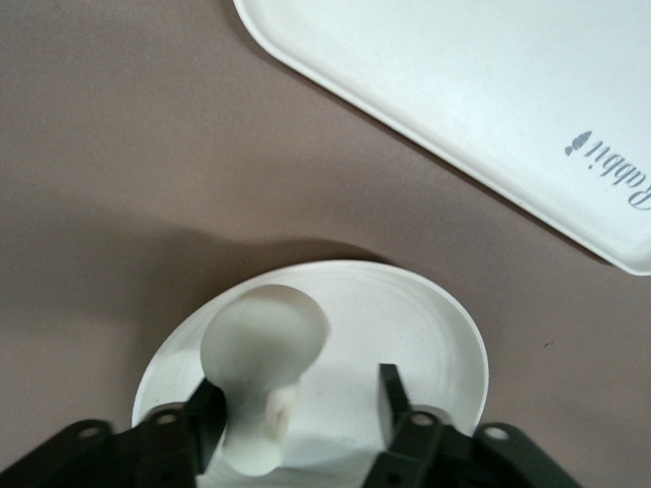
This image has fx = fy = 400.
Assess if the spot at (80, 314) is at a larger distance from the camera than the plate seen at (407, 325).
nope
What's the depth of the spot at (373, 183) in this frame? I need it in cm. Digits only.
19.5
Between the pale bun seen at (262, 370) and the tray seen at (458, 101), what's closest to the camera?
pale bun
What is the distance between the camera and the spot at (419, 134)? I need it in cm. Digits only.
18.5
